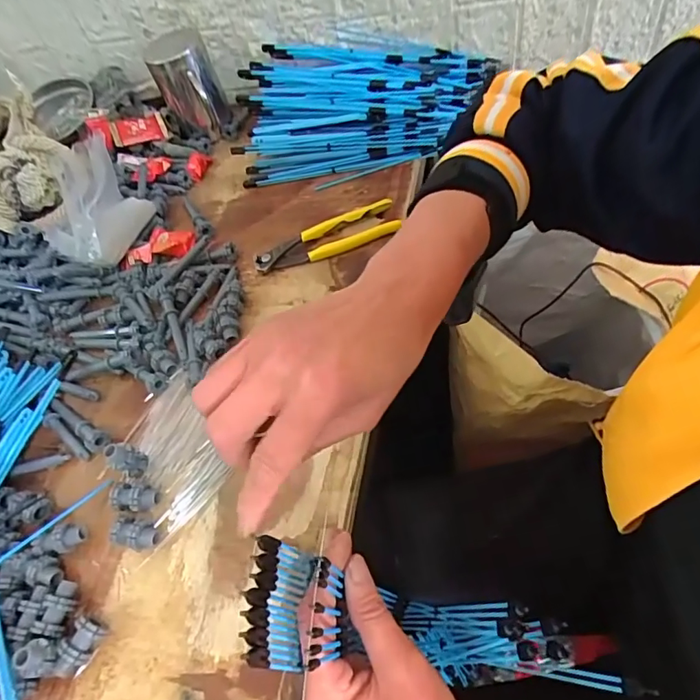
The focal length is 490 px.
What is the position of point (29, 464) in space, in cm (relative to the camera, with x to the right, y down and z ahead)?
(-30.3, 10.9, 46.2)

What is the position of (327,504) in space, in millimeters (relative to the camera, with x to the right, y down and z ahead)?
(-18, 123, 385)

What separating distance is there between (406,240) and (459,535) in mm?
280

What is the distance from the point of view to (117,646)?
35.8 cm

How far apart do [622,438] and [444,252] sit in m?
0.152

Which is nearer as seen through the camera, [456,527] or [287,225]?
[456,527]

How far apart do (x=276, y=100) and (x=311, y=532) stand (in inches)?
21.37

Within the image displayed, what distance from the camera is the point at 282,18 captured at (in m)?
0.667

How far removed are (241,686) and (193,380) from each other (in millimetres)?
255

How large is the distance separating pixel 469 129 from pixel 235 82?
0.541 meters

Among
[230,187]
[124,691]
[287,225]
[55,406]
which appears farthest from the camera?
[230,187]

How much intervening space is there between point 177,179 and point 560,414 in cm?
57.9

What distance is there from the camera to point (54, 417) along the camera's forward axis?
48.4 centimetres

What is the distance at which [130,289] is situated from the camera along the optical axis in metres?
0.552

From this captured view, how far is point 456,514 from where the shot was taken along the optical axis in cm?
45.1

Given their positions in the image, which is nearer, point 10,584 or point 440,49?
point 10,584

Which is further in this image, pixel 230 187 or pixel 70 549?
pixel 230 187

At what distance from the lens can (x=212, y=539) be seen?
0.391 metres

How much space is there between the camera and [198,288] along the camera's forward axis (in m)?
0.536

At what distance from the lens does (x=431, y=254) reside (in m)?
0.288

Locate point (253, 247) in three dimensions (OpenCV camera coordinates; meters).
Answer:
(-0.116, -0.123, 0.594)

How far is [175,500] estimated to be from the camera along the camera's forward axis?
41.8 centimetres

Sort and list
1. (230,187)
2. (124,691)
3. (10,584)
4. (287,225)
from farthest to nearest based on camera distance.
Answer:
(230,187) → (287,225) → (10,584) → (124,691)
